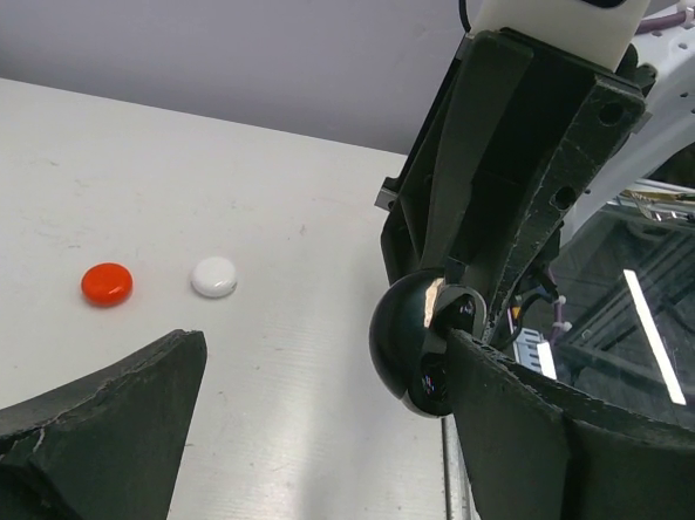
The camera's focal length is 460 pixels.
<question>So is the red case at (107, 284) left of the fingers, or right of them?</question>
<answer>Left</answer>
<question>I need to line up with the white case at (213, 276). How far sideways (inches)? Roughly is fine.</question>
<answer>Left 5 inches</answer>
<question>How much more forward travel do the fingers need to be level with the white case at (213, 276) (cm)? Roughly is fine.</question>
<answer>Roughly 24 centimetres</answer>
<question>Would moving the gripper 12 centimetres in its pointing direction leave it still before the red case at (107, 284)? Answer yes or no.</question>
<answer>Yes</answer>
